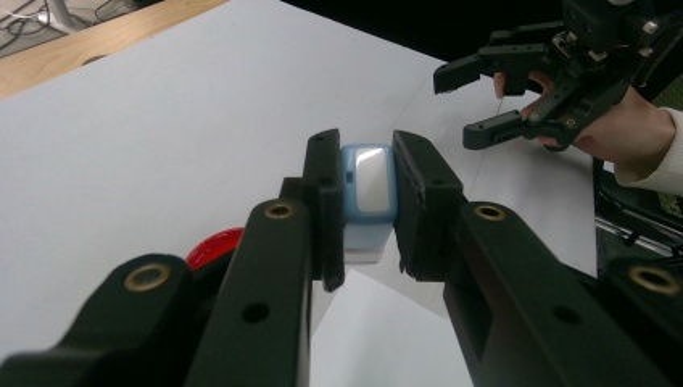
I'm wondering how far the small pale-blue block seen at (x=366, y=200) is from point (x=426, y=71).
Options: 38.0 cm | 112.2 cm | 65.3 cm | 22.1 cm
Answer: 38.0 cm
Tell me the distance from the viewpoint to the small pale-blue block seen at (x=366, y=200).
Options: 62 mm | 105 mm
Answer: 105 mm
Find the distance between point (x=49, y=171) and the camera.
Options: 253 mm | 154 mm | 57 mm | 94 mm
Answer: 253 mm
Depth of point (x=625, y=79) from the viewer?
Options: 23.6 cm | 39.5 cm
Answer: 23.6 cm
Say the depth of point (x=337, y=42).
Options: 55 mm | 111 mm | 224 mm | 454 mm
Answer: 454 mm
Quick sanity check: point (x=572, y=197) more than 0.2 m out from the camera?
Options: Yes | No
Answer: Yes
